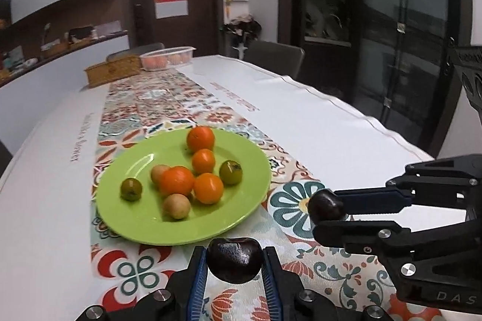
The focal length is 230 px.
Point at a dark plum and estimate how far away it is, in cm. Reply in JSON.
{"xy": [233, 264], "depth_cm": 11.2}
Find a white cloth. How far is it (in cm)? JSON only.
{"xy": [311, 121], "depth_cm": 42.9}
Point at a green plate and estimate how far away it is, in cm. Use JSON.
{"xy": [132, 217], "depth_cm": 22.9}
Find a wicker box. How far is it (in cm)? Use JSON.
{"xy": [112, 71], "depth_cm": 80.7}
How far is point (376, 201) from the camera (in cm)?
13.2
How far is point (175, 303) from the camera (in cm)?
7.9
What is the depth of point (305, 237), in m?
0.223
